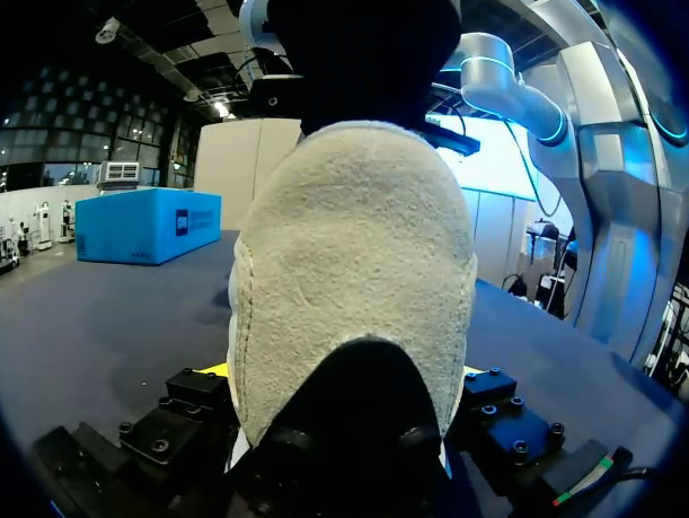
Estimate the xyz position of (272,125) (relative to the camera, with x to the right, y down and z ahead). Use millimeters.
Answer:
(-761, -1423, 2174)

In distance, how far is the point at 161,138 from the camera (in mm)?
4225

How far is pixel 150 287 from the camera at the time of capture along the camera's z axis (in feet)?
0.793

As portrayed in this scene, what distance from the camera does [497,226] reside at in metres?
2.216

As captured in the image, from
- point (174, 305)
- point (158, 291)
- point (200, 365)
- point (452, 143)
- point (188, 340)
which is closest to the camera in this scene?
point (452, 143)

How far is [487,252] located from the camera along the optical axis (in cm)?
229.0

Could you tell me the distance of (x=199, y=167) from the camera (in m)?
2.248

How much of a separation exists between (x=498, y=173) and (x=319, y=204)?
2.017 metres

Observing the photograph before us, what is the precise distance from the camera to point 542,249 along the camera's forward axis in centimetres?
204.6

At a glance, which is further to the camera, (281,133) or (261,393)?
(281,133)

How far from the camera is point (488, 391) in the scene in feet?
0.197

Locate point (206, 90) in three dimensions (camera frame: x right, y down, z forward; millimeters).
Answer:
(-3340, -4170, 4025)

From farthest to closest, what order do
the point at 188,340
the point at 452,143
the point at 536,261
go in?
1. the point at 536,261
2. the point at 188,340
3. the point at 452,143

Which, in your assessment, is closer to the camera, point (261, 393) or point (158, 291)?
point (261, 393)

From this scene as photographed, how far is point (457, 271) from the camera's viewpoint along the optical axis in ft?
0.197

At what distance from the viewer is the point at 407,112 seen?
93 millimetres

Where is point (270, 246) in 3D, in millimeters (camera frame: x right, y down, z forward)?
(-19, -3, 58)

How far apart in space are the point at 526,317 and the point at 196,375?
0.358 m

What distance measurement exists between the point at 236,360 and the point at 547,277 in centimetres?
269.2

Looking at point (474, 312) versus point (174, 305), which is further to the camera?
point (474, 312)

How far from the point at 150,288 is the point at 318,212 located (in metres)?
0.315

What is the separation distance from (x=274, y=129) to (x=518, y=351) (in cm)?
264.6

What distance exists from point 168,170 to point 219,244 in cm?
591.4
